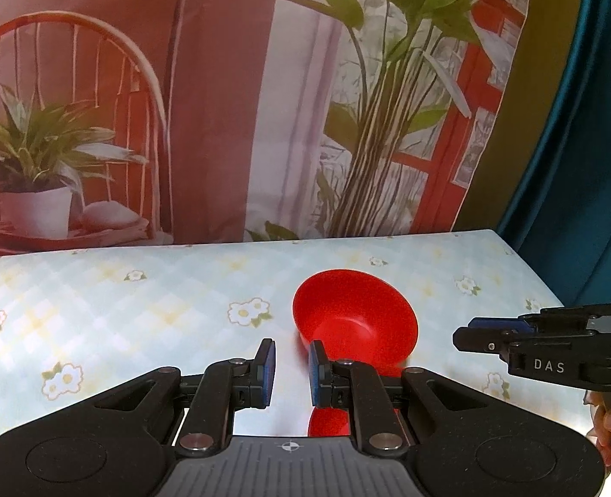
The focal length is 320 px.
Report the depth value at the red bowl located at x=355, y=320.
The red bowl located at x=355, y=320 sits about 0.336 m away.

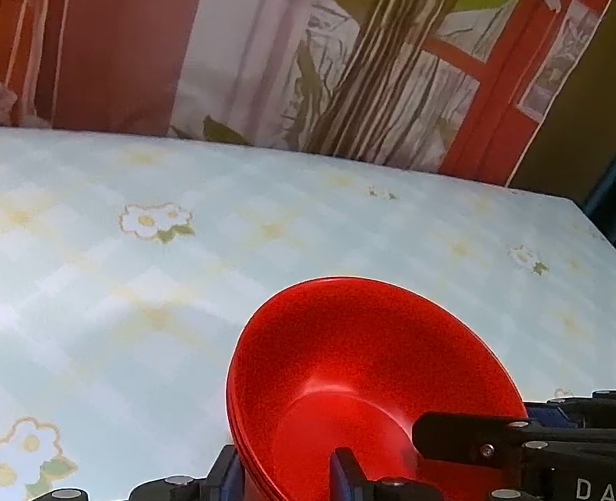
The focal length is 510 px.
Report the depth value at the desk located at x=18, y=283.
The desk located at x=18, y=283 sits about 0.235 m away.

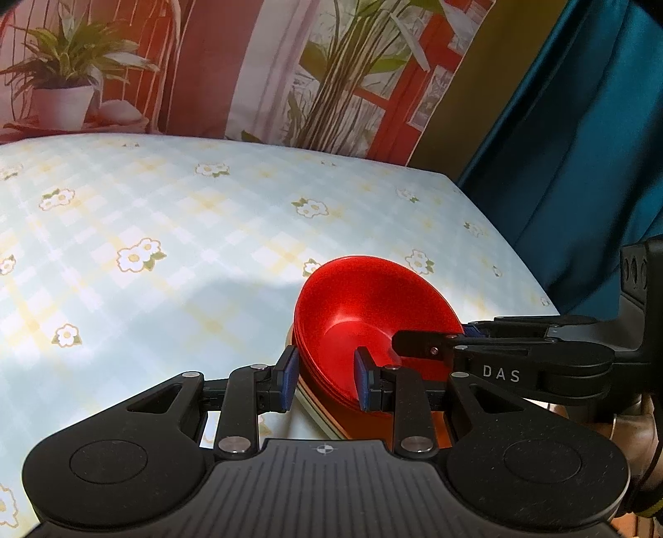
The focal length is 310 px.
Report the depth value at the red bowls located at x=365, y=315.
The red bowls located at x=365, y=315 sits about 0.233 m away.

